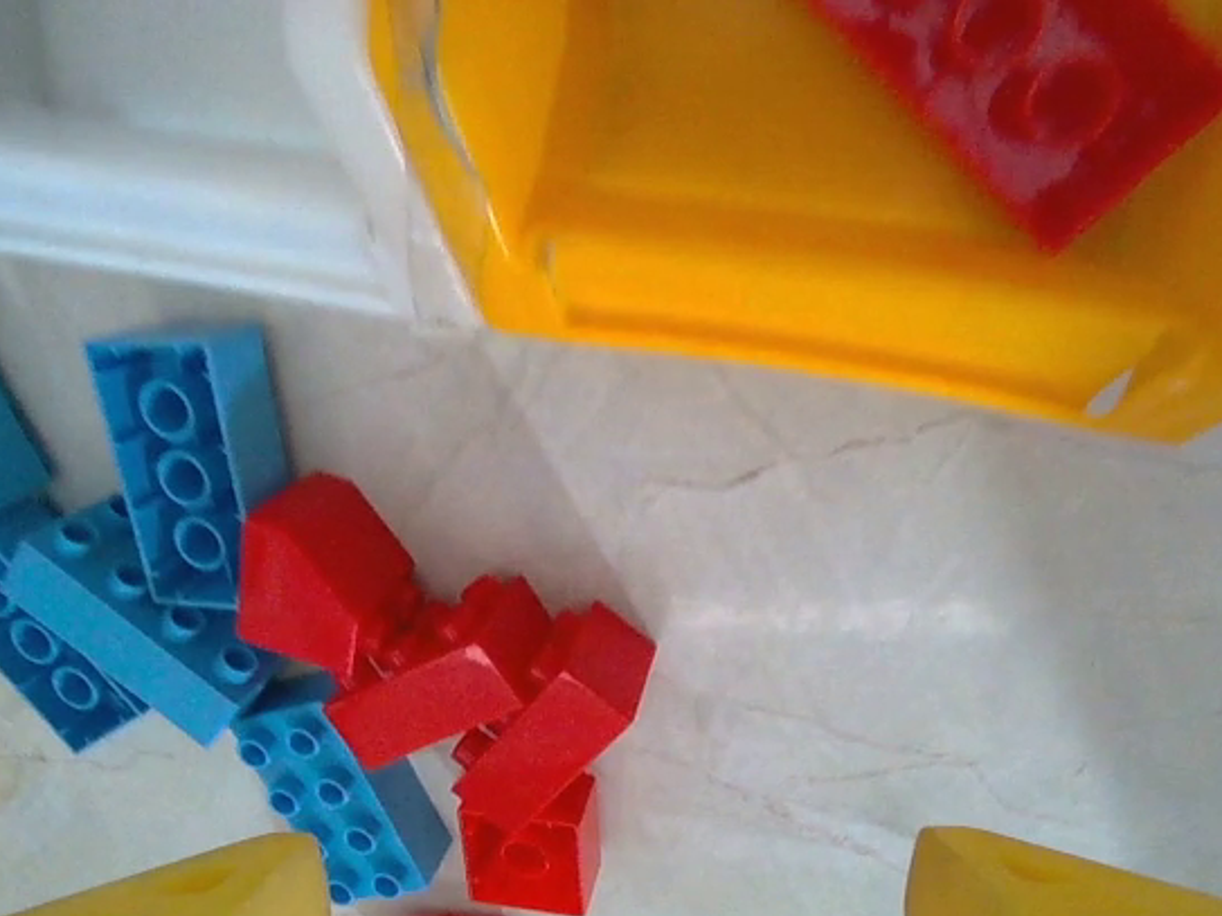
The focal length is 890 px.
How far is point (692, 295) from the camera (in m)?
0.14
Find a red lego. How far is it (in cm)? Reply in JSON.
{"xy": [1063, 100], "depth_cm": 13.1}
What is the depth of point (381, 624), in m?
0.20
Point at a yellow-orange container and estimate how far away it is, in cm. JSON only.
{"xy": [658, 174], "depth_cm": 16.9}
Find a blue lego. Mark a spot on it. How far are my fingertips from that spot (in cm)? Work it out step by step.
Where the fingertips would meet: pixel (613, 876), depth ≈ 9.3 cm
Blue lego: pixel (187, 394), depth ≈ 18.9 cm
Ahead = object depth − fingertip depth = 18.9 − 9.3 = 9.6 cm
Right of the fingertips ≈ -9.0 cm
Down from the fingertips ≈ -6.7 cm
Total distance = √(ahead² + right² + down²) = √(9.6² + (-9.0)² + (-6.7)²) = 14.8 cm
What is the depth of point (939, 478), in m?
0.18
